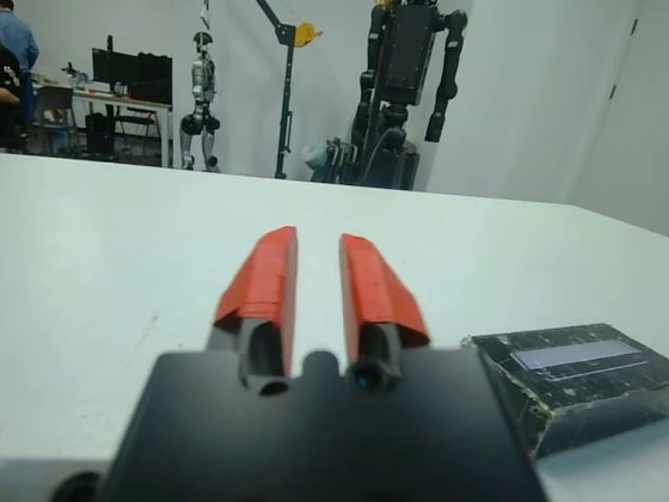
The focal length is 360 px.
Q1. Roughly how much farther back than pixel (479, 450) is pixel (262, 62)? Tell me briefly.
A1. Pixel (262, 62) sits 2474 mm further back.

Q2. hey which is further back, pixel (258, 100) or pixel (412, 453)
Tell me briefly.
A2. Pixel (258, 100) lies farther out.

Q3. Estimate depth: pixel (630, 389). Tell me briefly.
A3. About 174 mm.

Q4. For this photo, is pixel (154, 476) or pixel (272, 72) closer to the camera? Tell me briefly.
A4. Pixel (154, 476) is the nearer one.

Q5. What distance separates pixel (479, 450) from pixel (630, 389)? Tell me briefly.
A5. My estimate is 181 mm.

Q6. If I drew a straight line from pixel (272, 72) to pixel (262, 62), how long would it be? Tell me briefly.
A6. Estimated: 92 mm.

